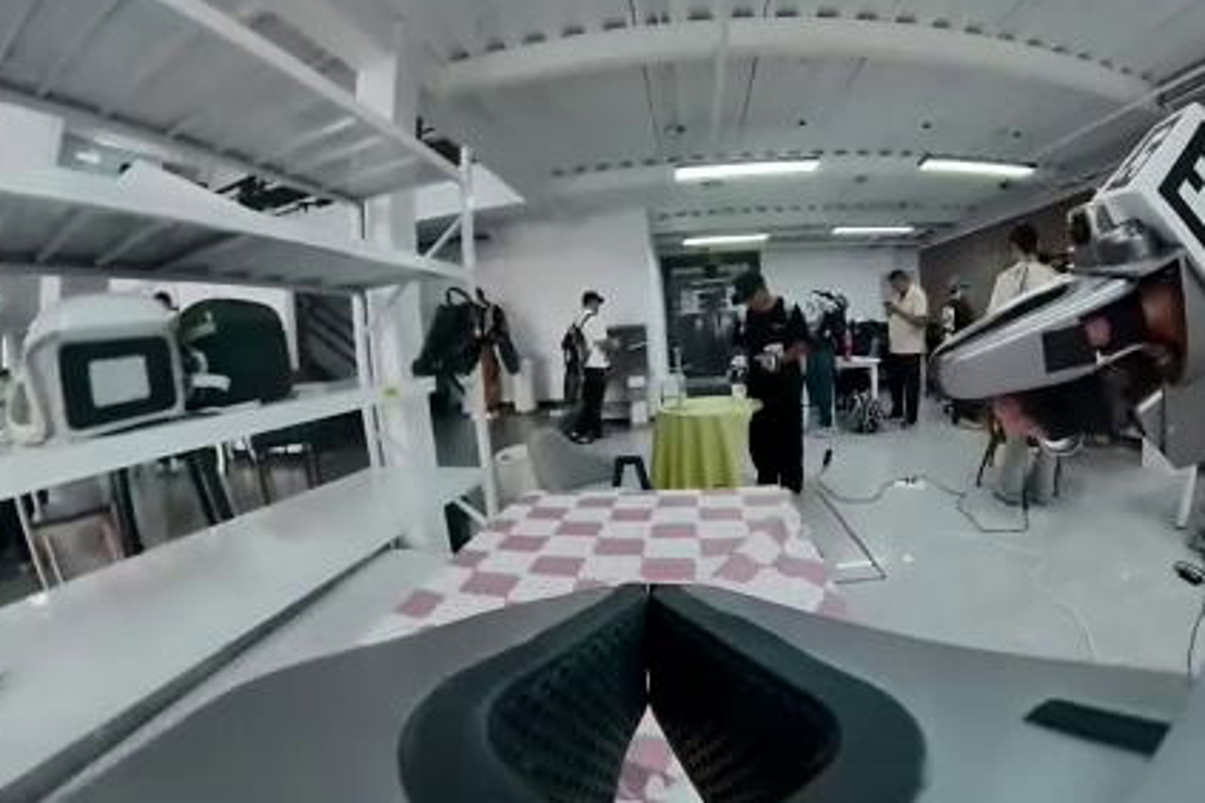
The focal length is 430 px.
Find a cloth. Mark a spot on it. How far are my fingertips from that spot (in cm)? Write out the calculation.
Where the fingertips would meet: pixel (670, 568), depth ≈ 11.0 cm
Cloth: pixel (702, 434), depth ≈ 215.3 cm
Forward = object depth - fingertip depth = 215.3 - 11.0 = 204.3 cm
Right of the fingertips ≈ 30.1 cm
Down from the fingertips ≈ 27.2 cm
Distance = √(forward² + right² + down²) = √(204.3² + 30.1² + 27.2²) = 208.3 cm
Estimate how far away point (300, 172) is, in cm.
133.2
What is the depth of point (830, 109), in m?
3.02
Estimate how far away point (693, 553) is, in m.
0.67
